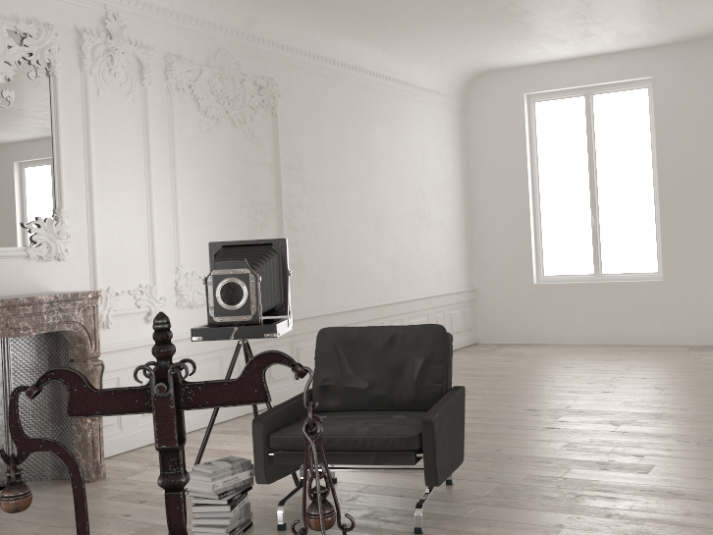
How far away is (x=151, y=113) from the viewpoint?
6.97 m

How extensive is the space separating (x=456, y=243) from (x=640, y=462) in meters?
6.62

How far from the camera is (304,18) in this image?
8.52m

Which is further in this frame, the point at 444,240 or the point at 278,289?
the point at 444,240

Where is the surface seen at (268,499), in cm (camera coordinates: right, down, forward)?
(-51, 135, 515)

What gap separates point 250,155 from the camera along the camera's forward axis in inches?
317

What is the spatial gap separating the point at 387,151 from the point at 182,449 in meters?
9.34

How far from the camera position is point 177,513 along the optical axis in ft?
3.50

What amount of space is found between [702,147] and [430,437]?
25.6 feet

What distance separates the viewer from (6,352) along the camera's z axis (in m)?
5.85

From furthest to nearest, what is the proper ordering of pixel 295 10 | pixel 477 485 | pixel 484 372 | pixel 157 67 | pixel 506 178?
1. pixel 506 178
2. pixel 484 372
3. pixel 295 10
4. pixel 157 67
5. pixel 477 485

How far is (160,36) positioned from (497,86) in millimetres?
6081

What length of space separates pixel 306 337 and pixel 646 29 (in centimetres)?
534

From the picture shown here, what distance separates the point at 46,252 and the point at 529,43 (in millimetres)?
6578

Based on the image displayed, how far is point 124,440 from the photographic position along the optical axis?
21.7 feet

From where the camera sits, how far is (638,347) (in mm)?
10790

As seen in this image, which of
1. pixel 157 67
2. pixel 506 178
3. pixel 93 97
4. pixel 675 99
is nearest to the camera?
pixel 93 97

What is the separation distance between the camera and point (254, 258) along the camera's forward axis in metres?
5.37

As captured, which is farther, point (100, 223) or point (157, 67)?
point (157, 67)

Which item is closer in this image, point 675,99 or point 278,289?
point 278,289

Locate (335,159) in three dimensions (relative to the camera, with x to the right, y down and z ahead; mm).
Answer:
(-223, -1156, 9270)

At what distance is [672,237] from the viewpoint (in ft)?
35.5

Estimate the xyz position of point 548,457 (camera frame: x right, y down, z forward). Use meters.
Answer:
(1.26, 1.25, 5.67)
